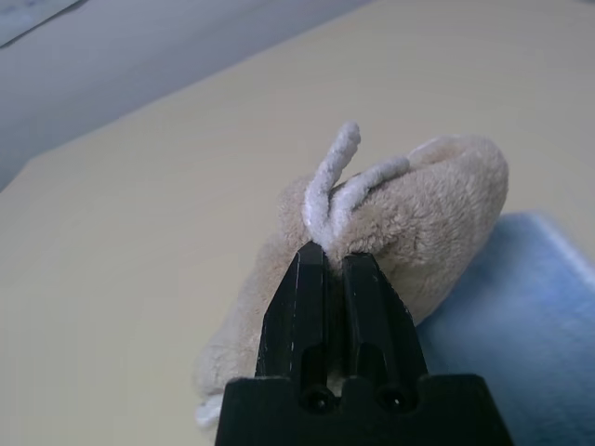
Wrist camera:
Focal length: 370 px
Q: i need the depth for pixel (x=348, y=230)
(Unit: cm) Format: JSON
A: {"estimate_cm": 12.2}
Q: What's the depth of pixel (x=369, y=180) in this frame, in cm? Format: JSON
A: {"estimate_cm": 12.8}
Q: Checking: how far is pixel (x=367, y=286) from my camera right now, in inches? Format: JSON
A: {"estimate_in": 3.9}
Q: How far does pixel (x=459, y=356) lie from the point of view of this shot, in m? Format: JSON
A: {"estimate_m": 0.169}
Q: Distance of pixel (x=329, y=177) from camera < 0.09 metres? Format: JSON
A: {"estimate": false}
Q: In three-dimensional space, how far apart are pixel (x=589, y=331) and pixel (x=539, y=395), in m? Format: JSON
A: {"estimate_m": 0.036}
